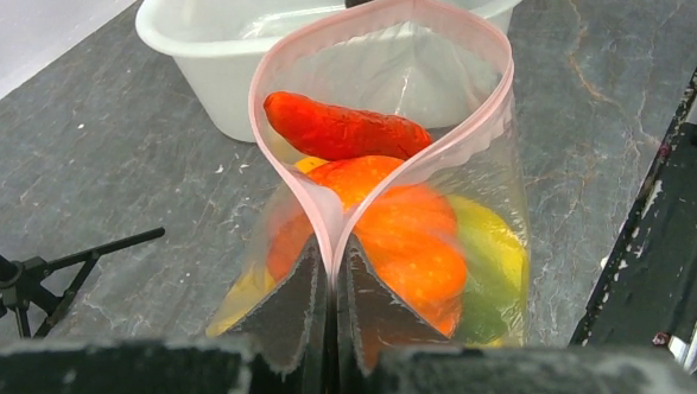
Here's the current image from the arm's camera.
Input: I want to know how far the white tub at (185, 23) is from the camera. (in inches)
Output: That's 20.1 in.
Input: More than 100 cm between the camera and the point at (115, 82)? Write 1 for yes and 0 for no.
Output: 0
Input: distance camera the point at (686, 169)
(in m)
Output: Roughly 0.443 m from the viewpoint.
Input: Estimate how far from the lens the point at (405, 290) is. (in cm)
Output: I'd estimate 16.4 cm.
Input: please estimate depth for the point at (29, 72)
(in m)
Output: It's 0.668 m away.
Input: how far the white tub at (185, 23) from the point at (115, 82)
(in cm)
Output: I get 17.7 cm.
